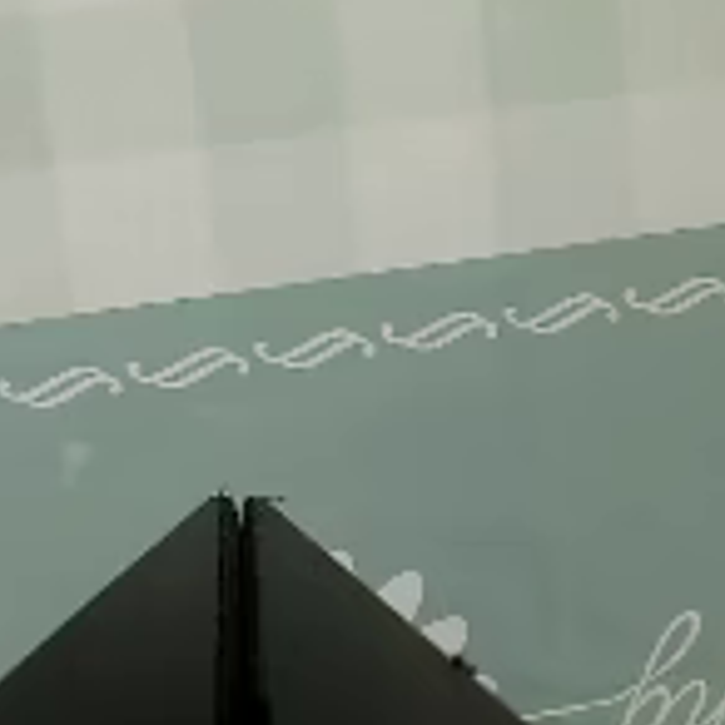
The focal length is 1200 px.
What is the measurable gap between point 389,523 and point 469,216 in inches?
3.48

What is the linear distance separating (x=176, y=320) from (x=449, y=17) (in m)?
0.109

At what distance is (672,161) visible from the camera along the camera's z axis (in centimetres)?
34.0

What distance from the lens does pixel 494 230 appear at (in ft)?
1.091

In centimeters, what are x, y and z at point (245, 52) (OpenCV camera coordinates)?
(-3.1, -8.2, 31.2)

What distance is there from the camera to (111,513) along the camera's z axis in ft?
1.048

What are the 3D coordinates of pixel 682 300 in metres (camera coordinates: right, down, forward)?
(0.090, -0.018, 0.346)

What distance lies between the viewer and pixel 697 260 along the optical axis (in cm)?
34.6

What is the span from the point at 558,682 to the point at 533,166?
148 millimetres

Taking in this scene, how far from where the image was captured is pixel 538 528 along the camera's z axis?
346 mm

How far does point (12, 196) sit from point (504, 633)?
0.184 metres

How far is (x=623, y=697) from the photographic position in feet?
1.170

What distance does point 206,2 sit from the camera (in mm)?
308

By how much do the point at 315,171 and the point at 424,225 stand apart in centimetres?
3.4

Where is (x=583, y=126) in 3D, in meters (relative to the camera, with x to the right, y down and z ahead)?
(0.060, -0.065, 0.334)

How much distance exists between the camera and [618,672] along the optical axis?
356 millimetres

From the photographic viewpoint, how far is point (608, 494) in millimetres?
349

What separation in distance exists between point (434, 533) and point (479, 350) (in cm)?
5.3
